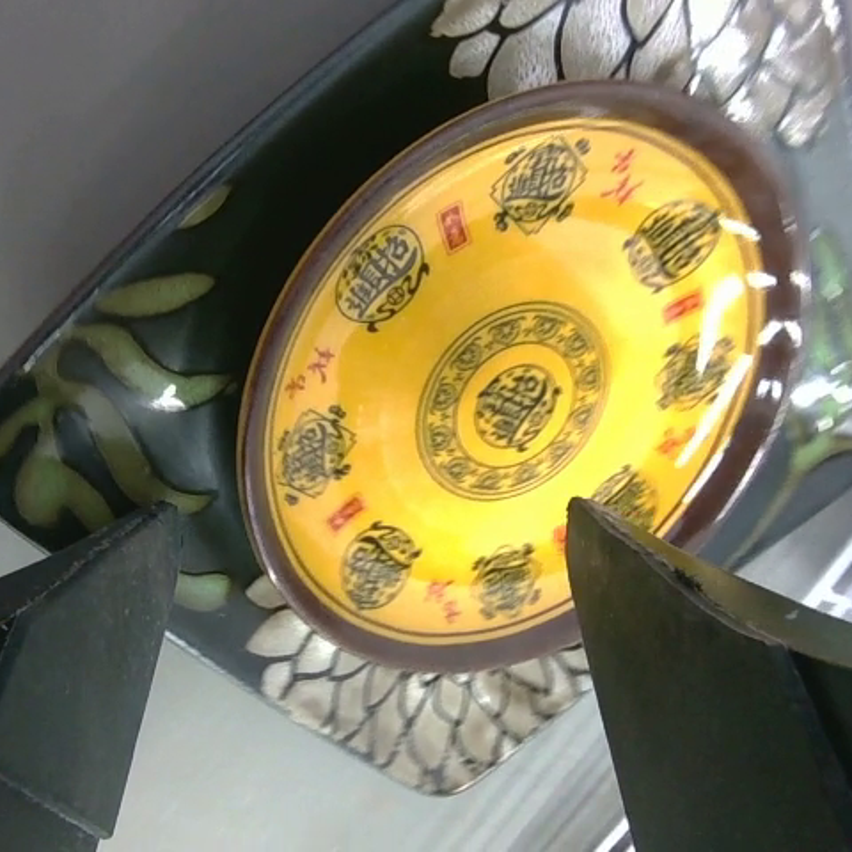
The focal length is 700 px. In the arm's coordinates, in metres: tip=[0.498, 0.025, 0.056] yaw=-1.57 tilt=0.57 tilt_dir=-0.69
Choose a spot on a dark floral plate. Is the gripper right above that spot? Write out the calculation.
Dark floral plate: at (109, 418)
Going straight down, the gripper lands at: (341, 478)
Gap right in the picture: about -0.049 m
Gap up in the picture: about 0.024 m
Picture right, in the arm's axes = (cos(yaw), sin(yaw)) = (cos(-1.57), sin(-1.57)) = (0.001, -1.000)
Picture up, in the arm's axes = (-sin(yaw), cos(yaw)) = (1.000, 0.001)
Move = gap right * picture right + gap up * picture up = -0.049 * (0.001, -1.000) + 0.024 * (1.000, 0.001) = (0.024, 0.049) m
Target = tip + move = (0.498, 0.025) + (0.024, 0.049) = (0.522, 0.074) m
Distance to move = sqrt(0.024^2 + 0.049^2) = 0.055 m
Lined up (within 0.02 m)? 0.055 >= 0.02, so no
